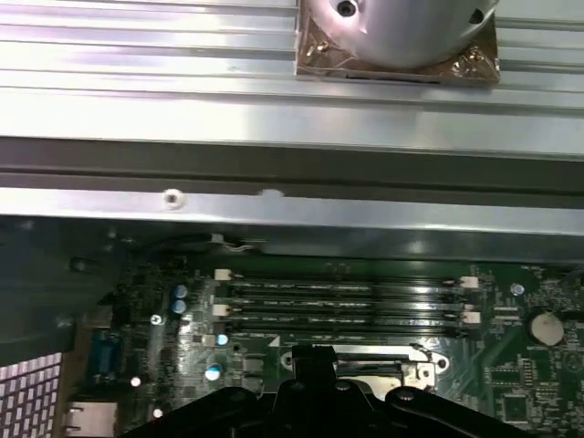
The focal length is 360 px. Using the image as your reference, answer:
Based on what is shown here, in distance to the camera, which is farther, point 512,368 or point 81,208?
point 512,368

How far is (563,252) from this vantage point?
0.643 feet

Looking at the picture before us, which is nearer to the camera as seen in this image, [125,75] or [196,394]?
[196,394]

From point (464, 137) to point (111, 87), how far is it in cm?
26.7

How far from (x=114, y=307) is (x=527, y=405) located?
0.257 metres

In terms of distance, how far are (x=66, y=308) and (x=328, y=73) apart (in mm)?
238

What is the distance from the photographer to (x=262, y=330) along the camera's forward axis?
0.223 metres

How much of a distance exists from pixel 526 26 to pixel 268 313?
30.6 cm

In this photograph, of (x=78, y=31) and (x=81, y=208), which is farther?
(x=78, y=31)

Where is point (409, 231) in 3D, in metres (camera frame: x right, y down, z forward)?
(0.029, 0.002, 0.088)

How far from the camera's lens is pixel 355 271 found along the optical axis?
23.3 centimetres

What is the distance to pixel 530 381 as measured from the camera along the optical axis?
0.224 m

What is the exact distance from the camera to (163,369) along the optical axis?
21.9 centimetres

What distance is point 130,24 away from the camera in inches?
11.02

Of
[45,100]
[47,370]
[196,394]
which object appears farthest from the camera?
[45,100]

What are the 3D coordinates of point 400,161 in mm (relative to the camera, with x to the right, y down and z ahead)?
(26, -15, 88)

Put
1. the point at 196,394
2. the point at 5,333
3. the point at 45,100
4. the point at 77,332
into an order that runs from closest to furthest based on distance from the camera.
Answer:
the point at 5,333 → the point at 77,332 → the point at 196,394 → the point at 45,100

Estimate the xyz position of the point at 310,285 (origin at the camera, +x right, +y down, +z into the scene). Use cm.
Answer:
(1.2, 3.9, 23.0)

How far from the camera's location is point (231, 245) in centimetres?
21.0

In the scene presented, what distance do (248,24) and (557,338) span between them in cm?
31.5

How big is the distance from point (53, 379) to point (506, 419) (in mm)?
259

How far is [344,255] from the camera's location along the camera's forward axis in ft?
0.737

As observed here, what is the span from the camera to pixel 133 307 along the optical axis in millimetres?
225
